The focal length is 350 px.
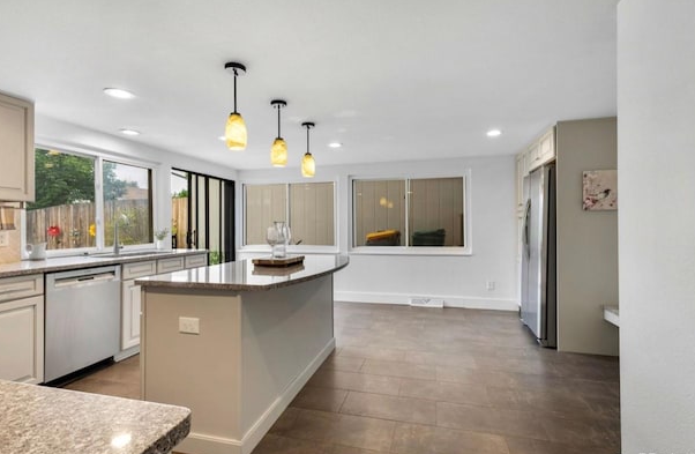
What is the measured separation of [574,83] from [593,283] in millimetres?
1946

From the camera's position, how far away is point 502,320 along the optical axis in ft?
15.4

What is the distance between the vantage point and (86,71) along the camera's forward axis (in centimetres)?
232

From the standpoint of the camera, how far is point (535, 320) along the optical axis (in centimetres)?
388

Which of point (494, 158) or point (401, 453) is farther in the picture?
point (494, 158)

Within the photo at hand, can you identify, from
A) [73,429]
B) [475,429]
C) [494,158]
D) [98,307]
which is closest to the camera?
[73,429]

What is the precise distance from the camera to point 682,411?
1.27 meters

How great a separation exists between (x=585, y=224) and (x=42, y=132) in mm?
5253

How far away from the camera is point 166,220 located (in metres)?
4.63

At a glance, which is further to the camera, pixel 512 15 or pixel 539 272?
pixel 539 272

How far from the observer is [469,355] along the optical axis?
3454mm

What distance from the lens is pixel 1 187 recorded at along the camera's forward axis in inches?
107

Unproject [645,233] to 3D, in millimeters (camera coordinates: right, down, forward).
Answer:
(1270, 30, 1509)

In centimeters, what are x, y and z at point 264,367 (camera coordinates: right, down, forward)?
(-51, 87, 216)

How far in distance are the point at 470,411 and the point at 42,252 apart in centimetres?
380

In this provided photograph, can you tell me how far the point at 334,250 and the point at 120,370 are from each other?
3.57 m

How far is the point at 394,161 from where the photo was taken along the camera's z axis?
563cm

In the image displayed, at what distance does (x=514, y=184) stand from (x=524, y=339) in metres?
2.31

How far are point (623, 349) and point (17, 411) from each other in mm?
2187

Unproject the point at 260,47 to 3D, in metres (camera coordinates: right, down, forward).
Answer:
(-0.51, -1.04, 2.04)

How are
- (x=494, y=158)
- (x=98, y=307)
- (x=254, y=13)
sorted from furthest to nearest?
(x=494, y=158)
(x=98, y=307)
(x=254, y=13)

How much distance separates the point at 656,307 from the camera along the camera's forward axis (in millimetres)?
1437

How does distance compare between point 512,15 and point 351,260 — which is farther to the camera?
point 351,260
